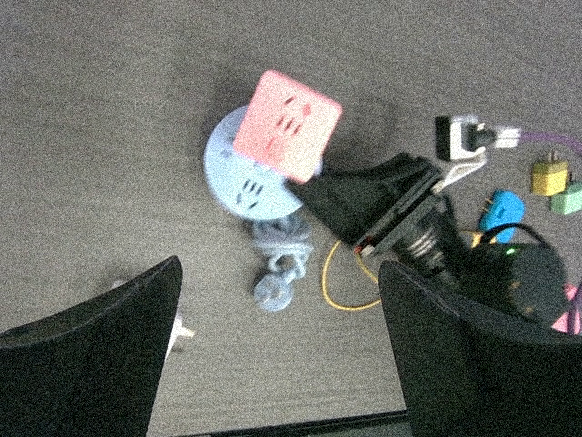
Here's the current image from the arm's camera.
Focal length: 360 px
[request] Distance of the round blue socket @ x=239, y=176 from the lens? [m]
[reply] 0.300 metres
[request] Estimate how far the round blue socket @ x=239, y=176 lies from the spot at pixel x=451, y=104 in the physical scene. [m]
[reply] 0.288 metres
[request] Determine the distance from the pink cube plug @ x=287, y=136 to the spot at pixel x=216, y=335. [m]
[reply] 0.224 metres
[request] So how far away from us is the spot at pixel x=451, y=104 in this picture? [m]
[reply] 0.427 metres
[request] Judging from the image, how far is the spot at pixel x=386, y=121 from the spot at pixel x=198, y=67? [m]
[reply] 0.206 metres
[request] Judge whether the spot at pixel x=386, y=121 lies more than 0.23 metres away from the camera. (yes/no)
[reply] Yes
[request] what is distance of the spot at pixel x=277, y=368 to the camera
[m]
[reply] 0.400 metres
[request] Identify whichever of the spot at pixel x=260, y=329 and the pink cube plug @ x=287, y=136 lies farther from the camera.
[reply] The spot at pixel x=260, y=329
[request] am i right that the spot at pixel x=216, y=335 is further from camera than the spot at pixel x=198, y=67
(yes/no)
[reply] Yes
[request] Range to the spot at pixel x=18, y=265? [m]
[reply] 0.281 metres
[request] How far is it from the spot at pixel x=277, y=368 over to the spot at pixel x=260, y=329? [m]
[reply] 0.056 metres
